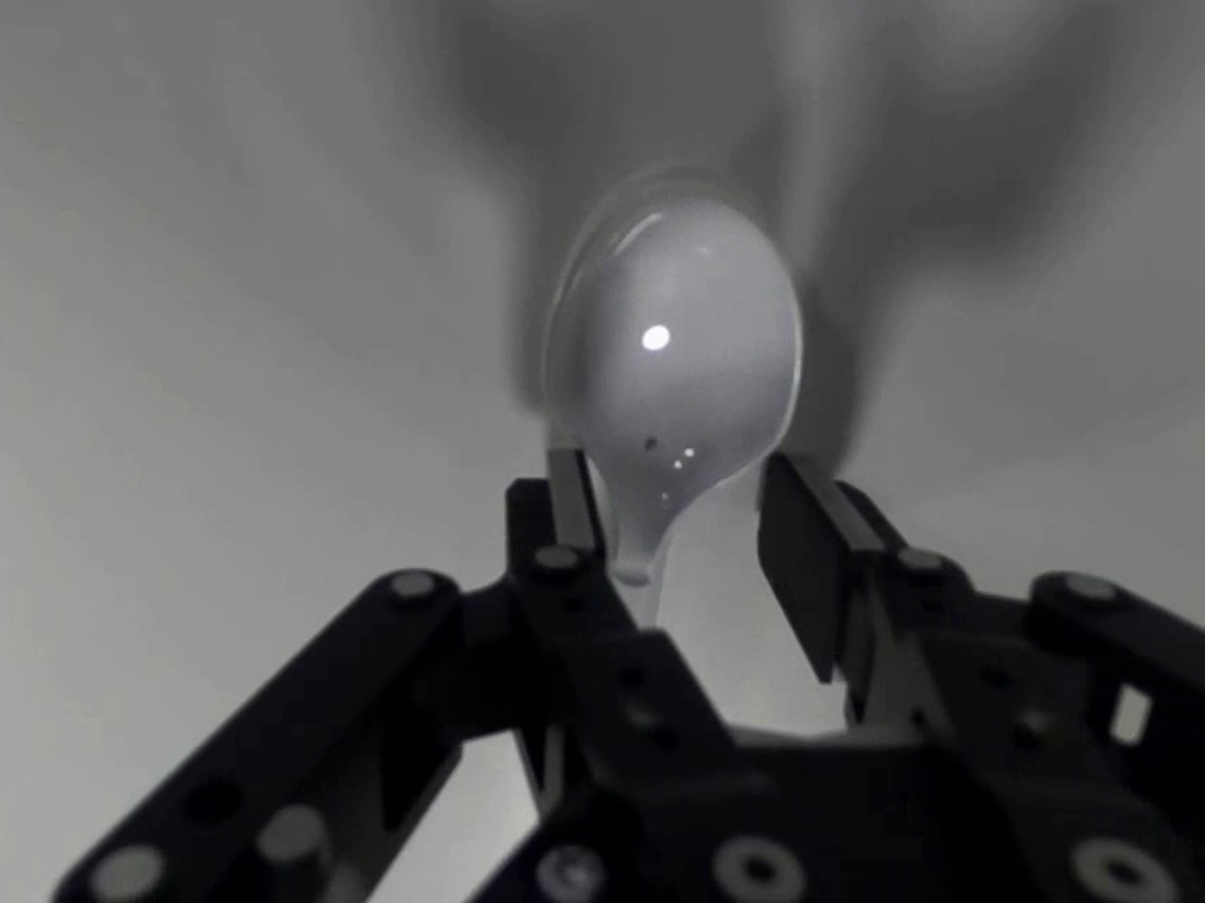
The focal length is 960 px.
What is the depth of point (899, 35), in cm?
14.1
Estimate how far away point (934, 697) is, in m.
0.092
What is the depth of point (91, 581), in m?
0.203
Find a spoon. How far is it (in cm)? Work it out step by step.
Position in the image: (676, 325)
Edges: (550, 313), (760, 461)
Apparent size = √((760 − 550)² + (461 − 313)²) = 257 px
True size ≈ 4.5 cm
Distance = focal length × true size ÷ apparent size = 960 × 4.5 ÷ 257 = 16.8 cm
